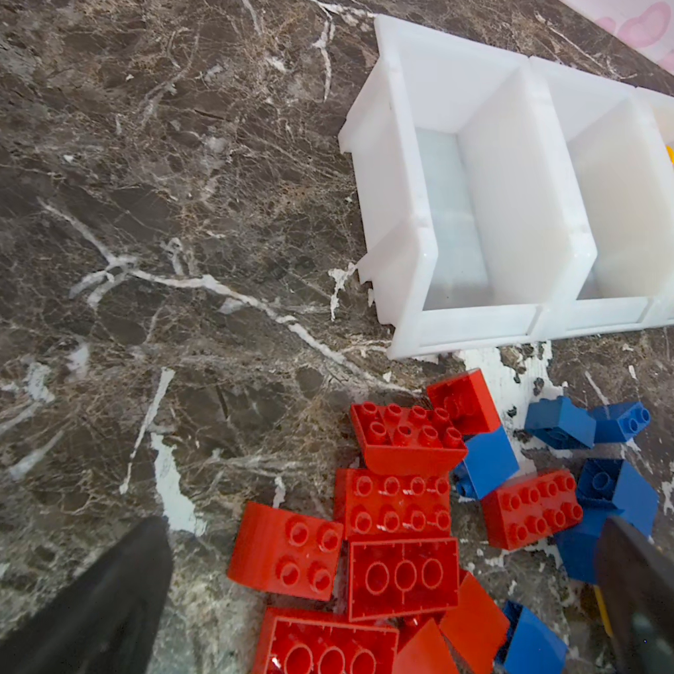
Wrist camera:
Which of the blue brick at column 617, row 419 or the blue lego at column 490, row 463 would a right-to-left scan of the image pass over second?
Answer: the blue lego
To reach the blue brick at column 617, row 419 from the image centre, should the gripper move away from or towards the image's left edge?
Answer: away from
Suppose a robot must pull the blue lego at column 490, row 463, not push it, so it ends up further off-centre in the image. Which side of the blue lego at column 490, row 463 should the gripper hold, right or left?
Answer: right
